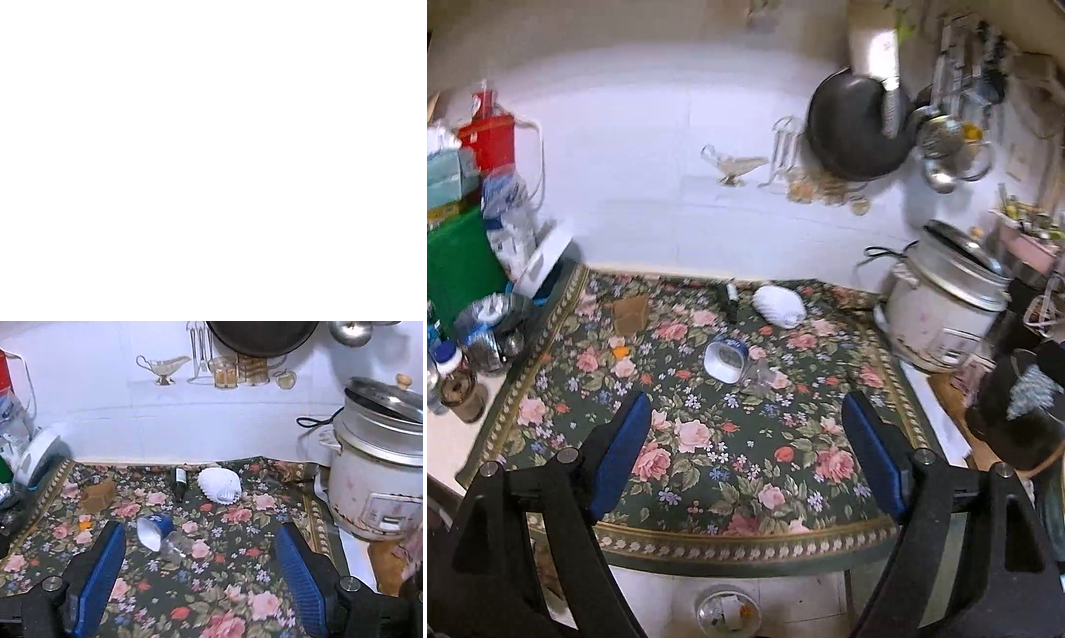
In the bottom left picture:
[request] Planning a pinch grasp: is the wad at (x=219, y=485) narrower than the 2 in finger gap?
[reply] no
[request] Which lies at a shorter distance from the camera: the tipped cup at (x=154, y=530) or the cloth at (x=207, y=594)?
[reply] the cloth
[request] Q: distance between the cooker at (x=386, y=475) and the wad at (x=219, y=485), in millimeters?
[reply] 350 mm
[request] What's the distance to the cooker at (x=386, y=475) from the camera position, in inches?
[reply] 15.1 in
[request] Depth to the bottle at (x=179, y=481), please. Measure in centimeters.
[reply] 66.4 cm
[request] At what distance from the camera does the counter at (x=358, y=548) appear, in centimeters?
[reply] 45.6 cm
